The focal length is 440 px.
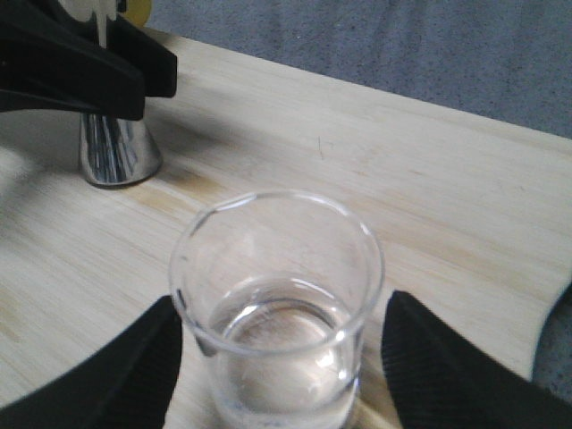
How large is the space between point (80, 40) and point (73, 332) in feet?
0.364

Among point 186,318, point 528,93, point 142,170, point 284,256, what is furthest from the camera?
point 528,93

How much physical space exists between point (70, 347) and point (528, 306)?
0.165 m

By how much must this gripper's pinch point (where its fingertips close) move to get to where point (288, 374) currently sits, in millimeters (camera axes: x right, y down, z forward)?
(-1, 21, 20)

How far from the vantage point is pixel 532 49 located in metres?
0.368

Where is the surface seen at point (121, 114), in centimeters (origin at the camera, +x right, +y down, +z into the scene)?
(-6.9, -3.7, 18.1)

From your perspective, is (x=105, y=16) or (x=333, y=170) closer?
(x=105, y=16)

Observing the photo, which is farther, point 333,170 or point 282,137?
point 282,137

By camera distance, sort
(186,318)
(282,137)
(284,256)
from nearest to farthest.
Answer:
(186,318) → (284,256) → (282,137)

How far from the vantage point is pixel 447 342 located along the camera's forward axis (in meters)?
0.088

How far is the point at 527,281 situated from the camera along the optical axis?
0.170 m

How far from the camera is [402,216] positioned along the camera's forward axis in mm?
199

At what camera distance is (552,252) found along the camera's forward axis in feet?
0.595

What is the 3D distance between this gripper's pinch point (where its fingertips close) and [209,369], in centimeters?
4.3

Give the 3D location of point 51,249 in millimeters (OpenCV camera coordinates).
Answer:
(-102, 19, 190)

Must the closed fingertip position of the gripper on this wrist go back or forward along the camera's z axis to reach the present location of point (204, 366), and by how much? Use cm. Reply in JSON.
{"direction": "forward", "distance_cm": 2.8}

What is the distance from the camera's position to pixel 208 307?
150 millimetres

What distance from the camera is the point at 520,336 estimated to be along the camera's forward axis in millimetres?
152

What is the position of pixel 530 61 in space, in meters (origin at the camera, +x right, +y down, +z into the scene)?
(0.193, -0.115, 0.353)

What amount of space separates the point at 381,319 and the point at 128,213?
125mm

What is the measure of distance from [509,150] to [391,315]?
0.165m

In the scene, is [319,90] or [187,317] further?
[319,90]

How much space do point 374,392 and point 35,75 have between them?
0.577 ft

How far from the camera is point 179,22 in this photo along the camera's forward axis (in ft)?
1.374

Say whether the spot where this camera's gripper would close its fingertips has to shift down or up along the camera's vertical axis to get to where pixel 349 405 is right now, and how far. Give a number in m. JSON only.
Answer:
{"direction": "down", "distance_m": 0.029}

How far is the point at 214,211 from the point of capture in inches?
6.93

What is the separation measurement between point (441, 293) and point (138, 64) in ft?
0.521
